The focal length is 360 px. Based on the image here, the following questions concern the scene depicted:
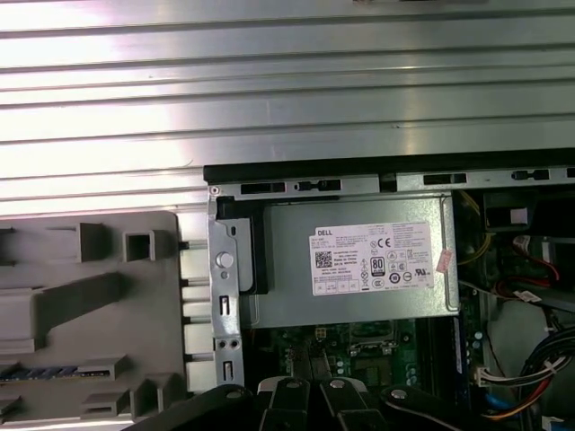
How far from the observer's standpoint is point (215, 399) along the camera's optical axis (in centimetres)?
10.0

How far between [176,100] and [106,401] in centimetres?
31.7

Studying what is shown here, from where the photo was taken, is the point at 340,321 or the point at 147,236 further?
the point at 147,236

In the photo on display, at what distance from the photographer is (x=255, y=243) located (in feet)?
0.697

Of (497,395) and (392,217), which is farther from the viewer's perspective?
(497,395)

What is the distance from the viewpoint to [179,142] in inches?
15.12

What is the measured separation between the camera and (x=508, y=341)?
0.375 meters

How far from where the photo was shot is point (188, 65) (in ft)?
1.269

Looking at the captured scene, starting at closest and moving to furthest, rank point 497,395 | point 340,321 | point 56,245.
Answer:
point 340,321, point 497,395, point 56,245

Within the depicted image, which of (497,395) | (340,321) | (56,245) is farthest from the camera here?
(56,245)

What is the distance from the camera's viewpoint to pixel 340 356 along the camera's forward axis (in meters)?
0.361

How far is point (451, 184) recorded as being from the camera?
0.219 meters

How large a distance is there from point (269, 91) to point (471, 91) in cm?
22.4

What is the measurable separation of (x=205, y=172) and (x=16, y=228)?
292 mm

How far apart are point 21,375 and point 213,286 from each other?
11.21 inches

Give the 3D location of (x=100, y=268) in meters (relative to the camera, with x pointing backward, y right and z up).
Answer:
(-0.372, -0.195, -0.048)

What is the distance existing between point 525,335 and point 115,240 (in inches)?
17.61

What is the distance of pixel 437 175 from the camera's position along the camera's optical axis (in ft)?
0.717

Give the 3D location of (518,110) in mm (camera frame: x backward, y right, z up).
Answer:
(-391, 259, 123)

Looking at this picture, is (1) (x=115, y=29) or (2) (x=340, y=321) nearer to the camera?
(2) (x=340, y=321)

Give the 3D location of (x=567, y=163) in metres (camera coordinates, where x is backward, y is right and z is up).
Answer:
(-0.220, 0.176, 0.036)

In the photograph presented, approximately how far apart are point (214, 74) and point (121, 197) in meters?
0.167

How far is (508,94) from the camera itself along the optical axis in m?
0.391
